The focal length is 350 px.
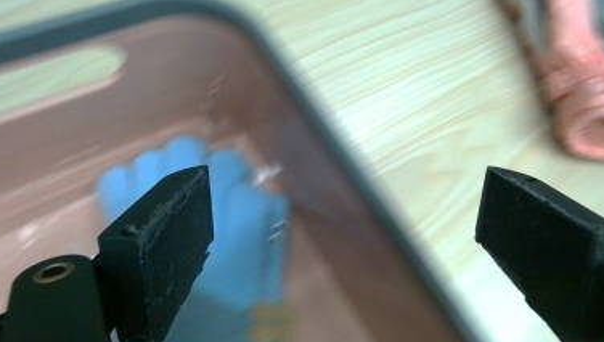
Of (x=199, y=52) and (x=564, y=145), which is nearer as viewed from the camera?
(x=199, y=52)

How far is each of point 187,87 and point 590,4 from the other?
0.307 meters

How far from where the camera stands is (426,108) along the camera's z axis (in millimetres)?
254

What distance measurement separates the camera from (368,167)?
229 millimetres

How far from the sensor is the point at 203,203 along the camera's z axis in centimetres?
8.6

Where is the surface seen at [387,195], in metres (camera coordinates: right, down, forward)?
(0.055, 0.015, 0.223)

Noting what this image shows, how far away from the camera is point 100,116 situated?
0.586 ft

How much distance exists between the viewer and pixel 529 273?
0.244ft

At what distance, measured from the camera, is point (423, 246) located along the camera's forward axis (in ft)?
0.697

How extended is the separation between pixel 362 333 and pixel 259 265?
0.067 m

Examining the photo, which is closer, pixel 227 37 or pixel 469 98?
pixel 227 37

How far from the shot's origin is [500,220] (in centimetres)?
8.1

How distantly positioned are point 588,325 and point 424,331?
0.323 ft

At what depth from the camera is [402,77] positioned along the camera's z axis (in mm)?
262

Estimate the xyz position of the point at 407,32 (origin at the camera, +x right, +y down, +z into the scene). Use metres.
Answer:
(0.087, -0.114, 0.282)

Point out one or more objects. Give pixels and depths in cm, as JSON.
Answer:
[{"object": "blue glove", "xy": [243, 212], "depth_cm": 19.5}]

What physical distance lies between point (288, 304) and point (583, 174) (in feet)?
0.769

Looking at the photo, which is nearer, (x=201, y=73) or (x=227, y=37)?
(x=227, y=37)
